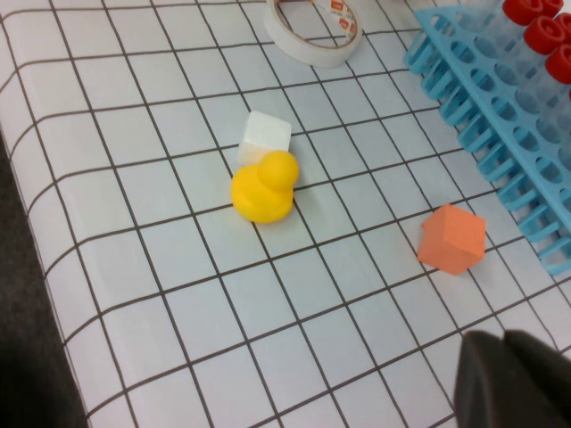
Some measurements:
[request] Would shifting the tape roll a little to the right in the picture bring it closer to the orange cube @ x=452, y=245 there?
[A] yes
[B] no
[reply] [A] yes
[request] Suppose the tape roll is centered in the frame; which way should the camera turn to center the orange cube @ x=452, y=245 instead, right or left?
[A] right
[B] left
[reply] [A] right
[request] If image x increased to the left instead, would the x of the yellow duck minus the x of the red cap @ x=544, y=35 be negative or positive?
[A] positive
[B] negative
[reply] [A] positive
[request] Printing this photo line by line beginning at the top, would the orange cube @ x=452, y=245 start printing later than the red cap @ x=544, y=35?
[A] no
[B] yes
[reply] [B] yes
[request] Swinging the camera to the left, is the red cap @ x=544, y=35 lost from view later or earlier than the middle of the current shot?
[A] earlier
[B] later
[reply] [A] earlier
